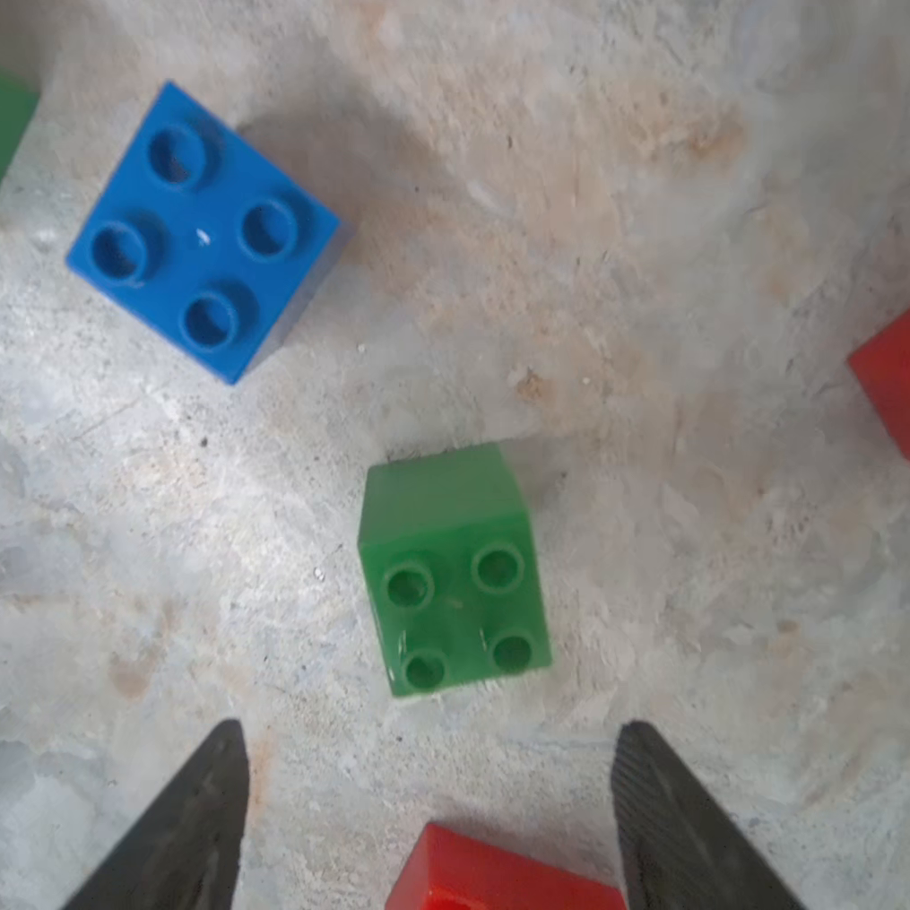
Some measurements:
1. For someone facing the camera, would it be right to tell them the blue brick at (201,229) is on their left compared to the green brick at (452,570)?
no
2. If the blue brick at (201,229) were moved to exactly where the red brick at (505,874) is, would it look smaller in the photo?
yes
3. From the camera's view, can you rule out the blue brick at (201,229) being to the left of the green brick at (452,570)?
no
